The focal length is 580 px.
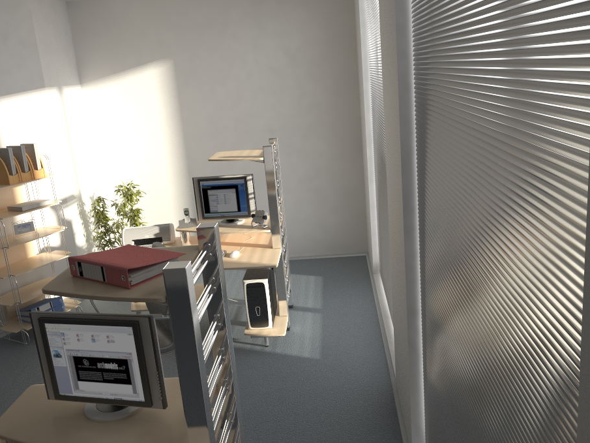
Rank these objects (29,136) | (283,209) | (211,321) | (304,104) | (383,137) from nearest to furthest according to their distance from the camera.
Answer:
1. (211,321)
2. (383,137)
3. (283,209)
4. (29,136)
5. (304,104)

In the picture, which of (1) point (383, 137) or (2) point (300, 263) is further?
(2) point (300, 263)

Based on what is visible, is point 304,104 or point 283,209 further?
point 304,104

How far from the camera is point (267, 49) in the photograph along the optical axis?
608 cm

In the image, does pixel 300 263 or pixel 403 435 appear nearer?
pixel 403 435

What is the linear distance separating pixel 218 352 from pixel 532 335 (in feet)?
4.68

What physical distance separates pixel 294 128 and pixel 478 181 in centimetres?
486

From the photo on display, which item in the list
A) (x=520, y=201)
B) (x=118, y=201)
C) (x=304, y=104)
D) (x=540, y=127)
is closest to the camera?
(x=540, y=127)

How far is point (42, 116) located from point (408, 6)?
163 inches

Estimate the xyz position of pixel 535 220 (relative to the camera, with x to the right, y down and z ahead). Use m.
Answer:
(0.47, 0.00, 1.12)

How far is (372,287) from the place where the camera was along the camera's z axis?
561 cm

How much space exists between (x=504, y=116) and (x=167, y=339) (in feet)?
9.71

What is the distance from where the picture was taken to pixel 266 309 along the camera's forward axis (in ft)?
14.9

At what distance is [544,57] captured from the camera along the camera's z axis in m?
1.02

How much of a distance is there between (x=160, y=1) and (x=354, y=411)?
15.0 ft

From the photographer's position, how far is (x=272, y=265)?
427 centimetres

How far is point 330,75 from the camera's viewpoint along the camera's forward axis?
6112 mm

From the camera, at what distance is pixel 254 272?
4678 mm

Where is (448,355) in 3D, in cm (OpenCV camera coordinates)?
(58, 51, 217)

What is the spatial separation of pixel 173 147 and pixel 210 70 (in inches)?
37.2

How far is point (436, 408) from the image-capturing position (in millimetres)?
2591

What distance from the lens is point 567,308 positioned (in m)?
0.98

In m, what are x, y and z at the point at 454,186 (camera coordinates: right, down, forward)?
(0.51, -0.11, 1.86)
